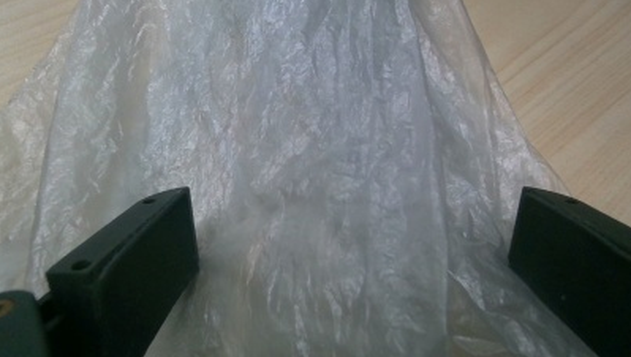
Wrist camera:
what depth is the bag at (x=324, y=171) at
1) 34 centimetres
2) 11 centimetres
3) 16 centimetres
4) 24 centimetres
2
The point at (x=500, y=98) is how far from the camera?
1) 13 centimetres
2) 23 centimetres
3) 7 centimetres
1
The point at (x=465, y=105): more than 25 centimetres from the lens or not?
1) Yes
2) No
2
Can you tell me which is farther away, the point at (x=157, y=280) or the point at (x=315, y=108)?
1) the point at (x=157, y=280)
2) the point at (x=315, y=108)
2
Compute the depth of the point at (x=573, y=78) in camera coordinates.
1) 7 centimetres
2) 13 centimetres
2
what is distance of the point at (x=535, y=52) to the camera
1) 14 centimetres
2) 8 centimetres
1
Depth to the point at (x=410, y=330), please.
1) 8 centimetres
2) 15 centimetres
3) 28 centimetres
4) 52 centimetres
1
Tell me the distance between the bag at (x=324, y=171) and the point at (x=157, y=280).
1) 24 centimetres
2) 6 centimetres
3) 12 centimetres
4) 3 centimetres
2
